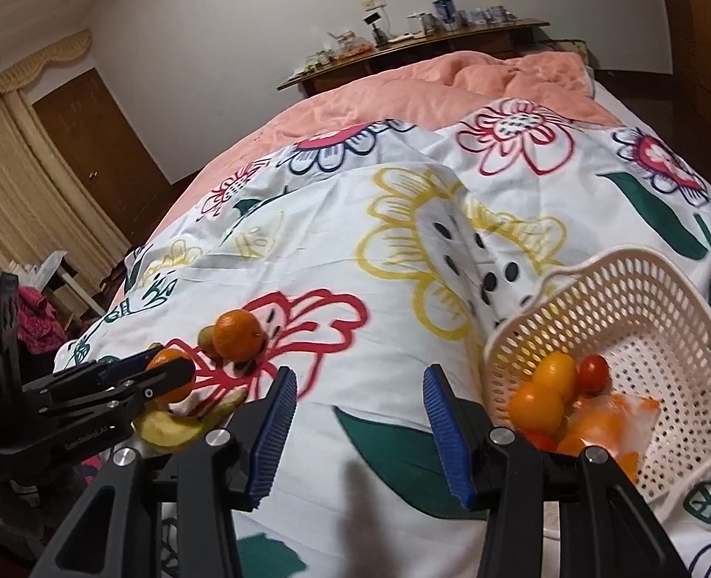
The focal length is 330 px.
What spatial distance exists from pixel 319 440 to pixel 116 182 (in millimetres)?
3969

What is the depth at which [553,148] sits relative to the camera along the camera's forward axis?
0.323 meters

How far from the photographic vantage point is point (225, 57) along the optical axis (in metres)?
2.353

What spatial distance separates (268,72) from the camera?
2467 mm

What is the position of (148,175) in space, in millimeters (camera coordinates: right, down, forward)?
(-2503, -1360, 3253)

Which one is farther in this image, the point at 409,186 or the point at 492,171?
the point at 492,171

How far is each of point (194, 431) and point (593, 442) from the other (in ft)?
0.862

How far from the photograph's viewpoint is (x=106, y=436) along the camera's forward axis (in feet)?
0.375

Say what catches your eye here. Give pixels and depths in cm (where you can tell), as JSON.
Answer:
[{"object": "held orange", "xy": [174, 394]}, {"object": "plastic bag", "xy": [626, 418], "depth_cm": 15.3}, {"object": "door", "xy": [94, 150], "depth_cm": 251.0}, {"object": "cream perforated basket", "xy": [685, 311]}, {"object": "small tomato", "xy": [592, 373], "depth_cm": 19.3}]

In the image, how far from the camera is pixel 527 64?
2.819 ft

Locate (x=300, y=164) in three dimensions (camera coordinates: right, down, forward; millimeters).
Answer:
(-80, -181, 452)

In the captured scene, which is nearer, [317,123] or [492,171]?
[492,171]

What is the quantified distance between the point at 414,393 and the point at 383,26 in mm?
2837

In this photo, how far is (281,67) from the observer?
7.926ft

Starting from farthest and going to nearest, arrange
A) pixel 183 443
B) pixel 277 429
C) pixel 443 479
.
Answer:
1. pixel 183 443
2. pixel 443 479
3. pixel 277 429

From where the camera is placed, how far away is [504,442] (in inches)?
2.80

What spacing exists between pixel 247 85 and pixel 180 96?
840mm

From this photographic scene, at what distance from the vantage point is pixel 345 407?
157 millimetres
